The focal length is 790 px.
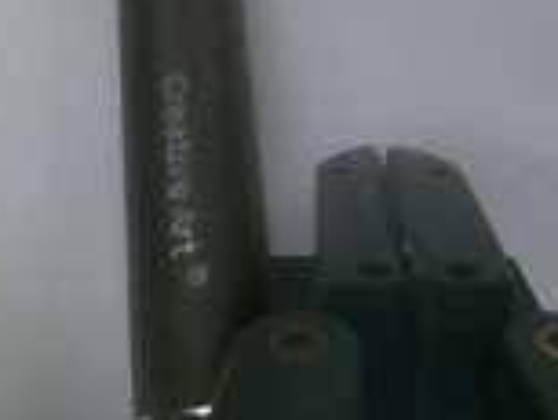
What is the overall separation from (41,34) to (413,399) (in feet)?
0.296

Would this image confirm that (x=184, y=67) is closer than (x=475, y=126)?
Yes

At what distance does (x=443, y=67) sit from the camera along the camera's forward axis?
12.5 cm

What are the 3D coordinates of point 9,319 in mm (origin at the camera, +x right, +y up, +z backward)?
(-41, -16, -122)

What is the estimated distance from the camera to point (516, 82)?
0.123 m

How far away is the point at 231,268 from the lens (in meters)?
0.085

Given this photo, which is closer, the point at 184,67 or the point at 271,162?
the point at 184,67

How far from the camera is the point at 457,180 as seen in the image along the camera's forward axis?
92 millimetres

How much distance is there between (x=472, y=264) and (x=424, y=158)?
24 mm

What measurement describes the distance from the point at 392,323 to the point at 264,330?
1.4 centimetres

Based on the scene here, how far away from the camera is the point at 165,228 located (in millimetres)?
86

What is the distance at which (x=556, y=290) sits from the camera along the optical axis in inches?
4.51

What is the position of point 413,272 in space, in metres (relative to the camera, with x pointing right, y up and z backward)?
(0.013, -0.006, -0.078)

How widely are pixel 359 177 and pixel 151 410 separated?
0.035 meters

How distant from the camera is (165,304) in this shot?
84 mm

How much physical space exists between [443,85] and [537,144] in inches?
0.68

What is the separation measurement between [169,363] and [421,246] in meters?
0.028

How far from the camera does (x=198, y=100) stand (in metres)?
0.091

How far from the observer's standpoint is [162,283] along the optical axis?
8.5cm

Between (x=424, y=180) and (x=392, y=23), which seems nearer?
(x=424, y=180)

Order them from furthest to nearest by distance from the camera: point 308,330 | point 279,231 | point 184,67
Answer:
point 279,231 → point 184,67 → point 308,330

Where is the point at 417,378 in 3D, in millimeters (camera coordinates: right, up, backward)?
(14, -16, -78)

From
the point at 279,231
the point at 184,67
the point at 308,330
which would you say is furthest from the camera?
the point at 279,231
